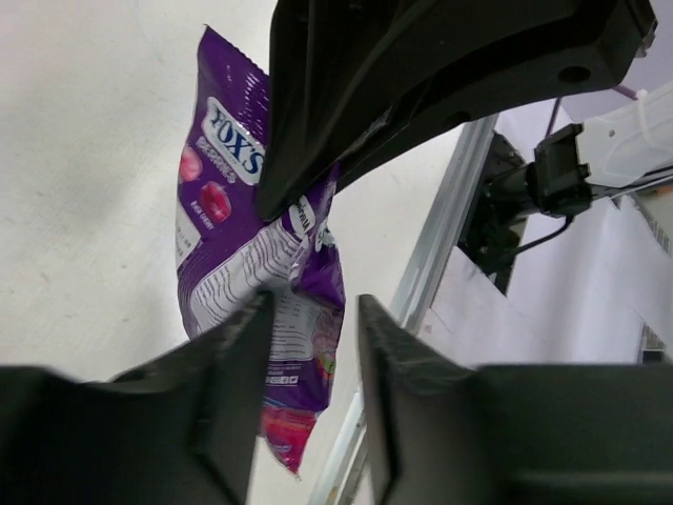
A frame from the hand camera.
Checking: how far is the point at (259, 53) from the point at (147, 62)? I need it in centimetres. Just about 10.5 centimetres.
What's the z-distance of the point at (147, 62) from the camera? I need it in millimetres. The depth is 324 millimetres.
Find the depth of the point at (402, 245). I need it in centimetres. Close to 44.5 centimetres.
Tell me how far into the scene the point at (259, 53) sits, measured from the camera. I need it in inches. Roughly 15.1 inches.
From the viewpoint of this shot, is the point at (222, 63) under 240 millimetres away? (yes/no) yes
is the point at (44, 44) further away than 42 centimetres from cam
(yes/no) no
